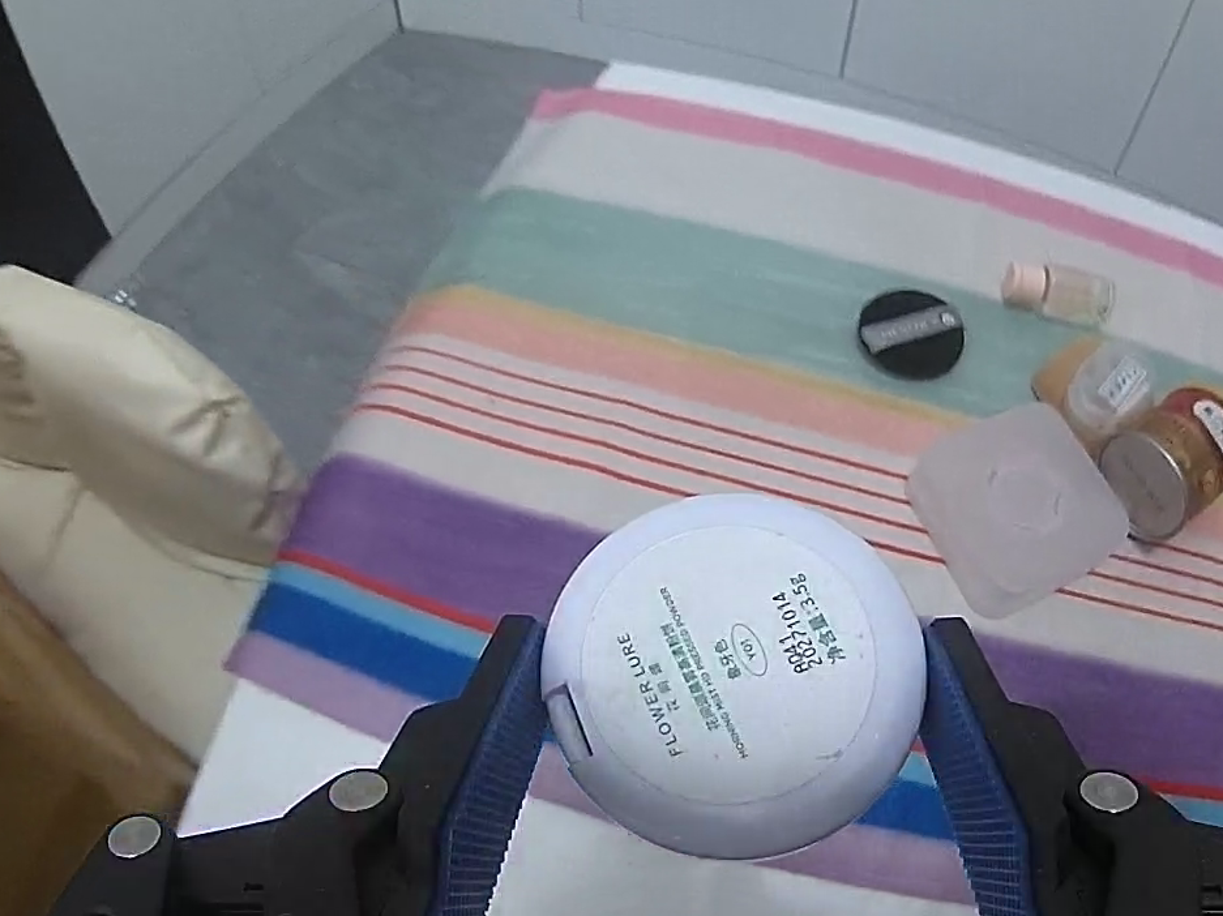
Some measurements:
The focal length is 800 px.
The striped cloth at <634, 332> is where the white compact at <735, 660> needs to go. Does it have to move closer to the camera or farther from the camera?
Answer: farther
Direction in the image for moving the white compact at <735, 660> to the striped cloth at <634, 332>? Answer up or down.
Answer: up
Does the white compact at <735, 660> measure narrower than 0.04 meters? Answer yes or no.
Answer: No
